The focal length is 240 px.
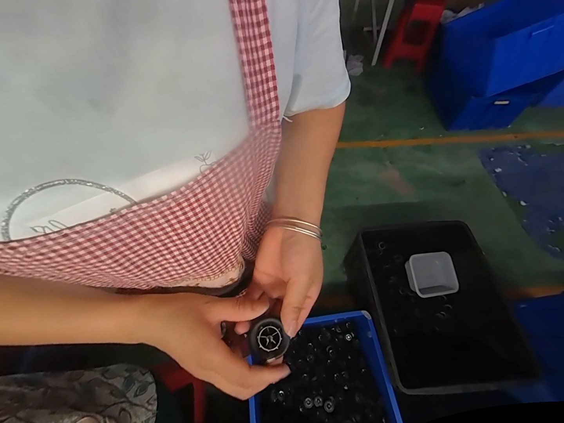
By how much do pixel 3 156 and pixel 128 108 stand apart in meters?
0.058

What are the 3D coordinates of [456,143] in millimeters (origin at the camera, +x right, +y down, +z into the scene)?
(1225, -480, 1692)

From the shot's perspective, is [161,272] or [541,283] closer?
[161,272]

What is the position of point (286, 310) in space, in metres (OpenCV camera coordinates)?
(0.004, 0.094, 0.230)

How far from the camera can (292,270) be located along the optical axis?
231 millimetres

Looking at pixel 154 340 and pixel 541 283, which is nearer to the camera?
pixel 154 340

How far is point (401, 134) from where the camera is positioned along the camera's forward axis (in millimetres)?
1936

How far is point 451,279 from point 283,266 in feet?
3.737

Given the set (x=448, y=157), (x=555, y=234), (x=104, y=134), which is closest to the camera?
(x=104, y=134)

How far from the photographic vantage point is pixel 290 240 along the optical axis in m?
0.240

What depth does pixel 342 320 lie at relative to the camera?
104.1cm

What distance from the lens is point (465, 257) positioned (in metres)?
1.002

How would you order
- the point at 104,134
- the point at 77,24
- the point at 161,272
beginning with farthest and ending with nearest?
the point at 161,272 → the point at 104,134 → the point at 77,24

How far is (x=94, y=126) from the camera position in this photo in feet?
0.404

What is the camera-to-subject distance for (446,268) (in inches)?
42.74

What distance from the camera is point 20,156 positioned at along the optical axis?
114mm

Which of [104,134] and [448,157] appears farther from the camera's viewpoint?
[448,157]

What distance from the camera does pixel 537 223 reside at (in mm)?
1351

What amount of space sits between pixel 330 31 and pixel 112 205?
236 mm

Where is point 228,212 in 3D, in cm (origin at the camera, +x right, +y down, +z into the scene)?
(-3.9, 0.1, 17.6)

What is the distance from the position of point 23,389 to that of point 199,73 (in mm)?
558

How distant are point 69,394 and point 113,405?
0.357 ft

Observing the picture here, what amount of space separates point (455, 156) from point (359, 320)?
137.1cm
